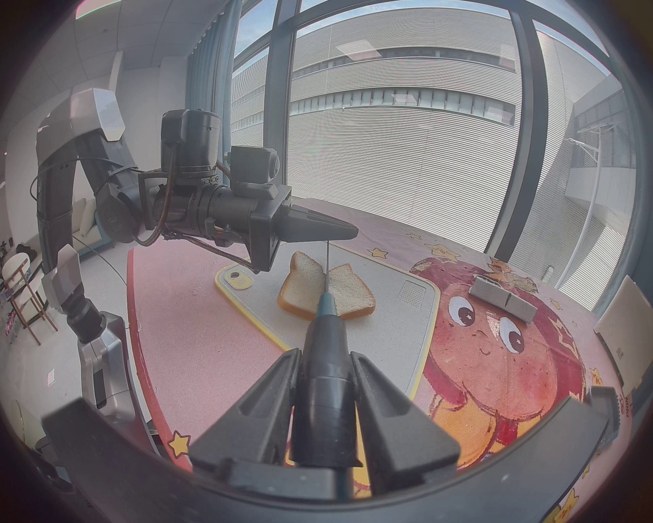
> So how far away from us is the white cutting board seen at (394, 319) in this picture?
Roughly 17.8 cm.
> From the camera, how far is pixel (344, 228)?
It's roughly 17.4 cm from the lens.
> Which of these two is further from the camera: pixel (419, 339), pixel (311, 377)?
Pixel (419, 339) is deeper.
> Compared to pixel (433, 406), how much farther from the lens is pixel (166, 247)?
Estimated 17.6 cm.
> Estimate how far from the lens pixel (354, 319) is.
Approximately 17.5 cm.
